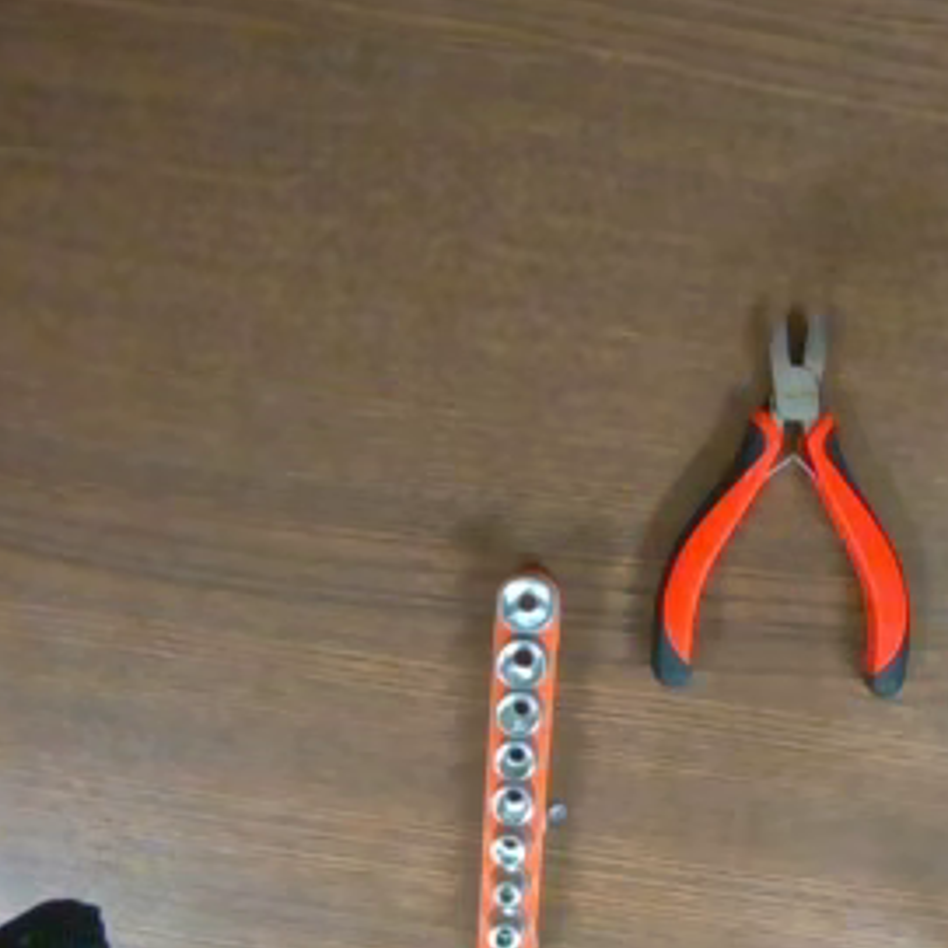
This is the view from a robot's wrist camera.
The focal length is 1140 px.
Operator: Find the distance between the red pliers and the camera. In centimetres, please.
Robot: 32.5
